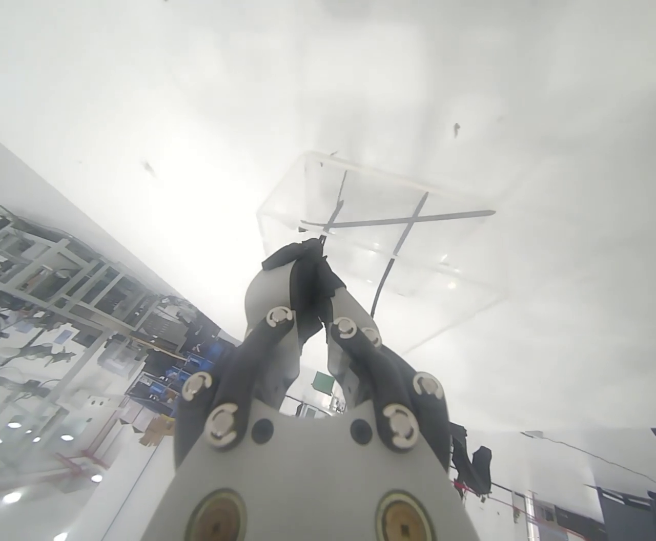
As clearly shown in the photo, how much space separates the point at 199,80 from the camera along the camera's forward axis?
105mm

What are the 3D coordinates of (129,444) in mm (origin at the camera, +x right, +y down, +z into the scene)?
(-4039, 3817, 4962)

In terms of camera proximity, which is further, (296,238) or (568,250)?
(296,238)

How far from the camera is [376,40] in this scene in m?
0.073

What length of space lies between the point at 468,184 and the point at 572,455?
4.450m

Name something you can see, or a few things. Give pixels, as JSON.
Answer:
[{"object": "clear plastic box", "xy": [283, 204]}]

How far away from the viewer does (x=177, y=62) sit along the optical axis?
102 millimetres

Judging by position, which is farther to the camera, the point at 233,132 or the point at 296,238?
the point at 296,238

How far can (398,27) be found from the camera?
6.9cm

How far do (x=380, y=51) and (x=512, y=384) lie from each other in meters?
0.298

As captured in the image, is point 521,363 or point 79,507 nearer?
point 521,363

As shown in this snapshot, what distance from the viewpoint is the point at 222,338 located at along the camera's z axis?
537.5 centimetres

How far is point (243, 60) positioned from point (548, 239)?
149 millimetres

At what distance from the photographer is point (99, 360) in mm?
3562

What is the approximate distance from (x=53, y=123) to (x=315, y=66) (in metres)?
0.216

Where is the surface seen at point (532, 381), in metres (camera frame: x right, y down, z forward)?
(0.197, 0.102, 0.207)

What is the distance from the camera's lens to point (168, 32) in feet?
0.306

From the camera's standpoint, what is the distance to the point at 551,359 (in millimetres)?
169
